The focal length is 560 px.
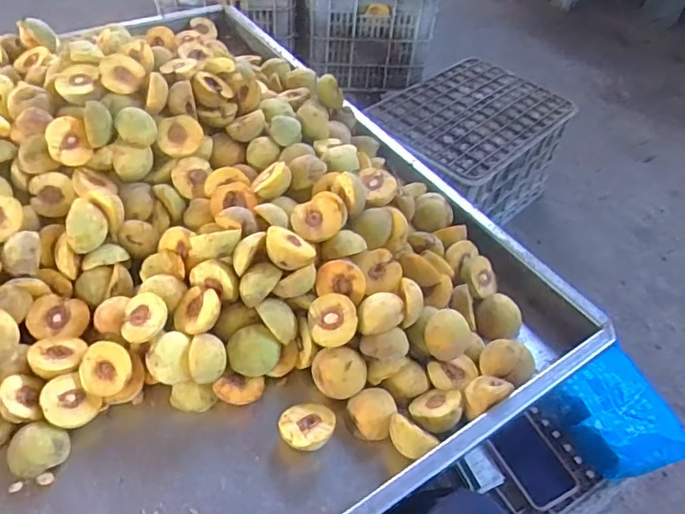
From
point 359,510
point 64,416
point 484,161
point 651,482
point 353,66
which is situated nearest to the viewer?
point 359,510

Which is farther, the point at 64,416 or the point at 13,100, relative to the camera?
the point at 13,100

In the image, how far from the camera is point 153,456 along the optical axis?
0.594 meters

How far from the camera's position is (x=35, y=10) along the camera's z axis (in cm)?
220.1

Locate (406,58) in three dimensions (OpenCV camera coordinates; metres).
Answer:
(0.174, -0.536, 1.513)

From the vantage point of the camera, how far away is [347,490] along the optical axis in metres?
0.597

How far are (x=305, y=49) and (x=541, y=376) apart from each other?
3.865ft

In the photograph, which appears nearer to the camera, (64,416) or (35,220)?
(64,416)

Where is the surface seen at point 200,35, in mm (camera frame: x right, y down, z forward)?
(-308, -479, 1211)

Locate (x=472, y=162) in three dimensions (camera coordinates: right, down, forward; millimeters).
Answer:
(279, -203, 1201)

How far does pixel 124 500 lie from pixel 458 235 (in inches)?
21.21

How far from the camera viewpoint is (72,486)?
573mm

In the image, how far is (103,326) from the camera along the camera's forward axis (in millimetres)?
655

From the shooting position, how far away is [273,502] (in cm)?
57.6

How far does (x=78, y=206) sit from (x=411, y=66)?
109.6 centimetres

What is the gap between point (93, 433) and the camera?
61.9 cm

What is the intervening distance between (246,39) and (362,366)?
88.8cm

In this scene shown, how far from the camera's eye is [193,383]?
0.619 metres

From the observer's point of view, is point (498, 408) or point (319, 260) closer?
point (498, 408)

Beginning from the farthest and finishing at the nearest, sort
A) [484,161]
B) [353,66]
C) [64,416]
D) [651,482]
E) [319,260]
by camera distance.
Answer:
[353,66] → [484,161] → [651,482] → [319,260] → [64,416]

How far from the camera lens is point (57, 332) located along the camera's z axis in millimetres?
671

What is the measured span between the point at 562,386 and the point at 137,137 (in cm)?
67.8

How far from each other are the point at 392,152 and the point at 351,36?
0.638 m
